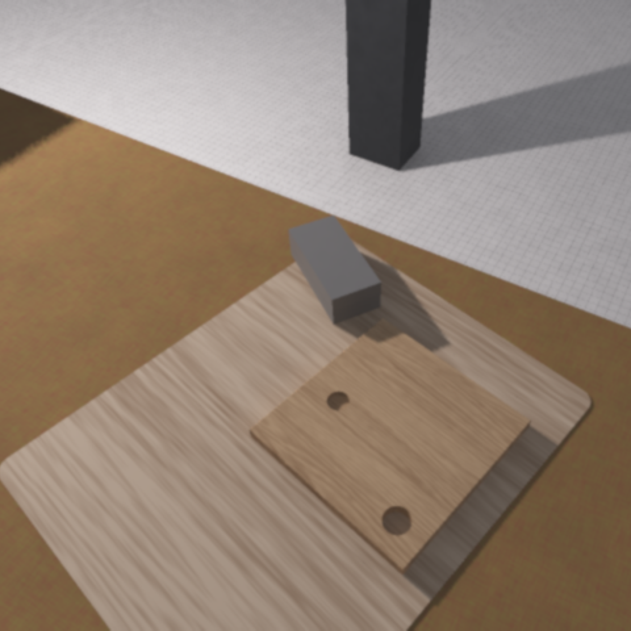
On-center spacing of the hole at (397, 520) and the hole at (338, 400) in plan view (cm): 12
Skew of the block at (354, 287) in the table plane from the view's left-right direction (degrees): 67
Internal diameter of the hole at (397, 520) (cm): 2
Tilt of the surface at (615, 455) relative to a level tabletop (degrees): 0
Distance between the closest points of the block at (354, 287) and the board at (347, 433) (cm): 2
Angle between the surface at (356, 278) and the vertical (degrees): 90
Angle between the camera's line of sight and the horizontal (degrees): 49
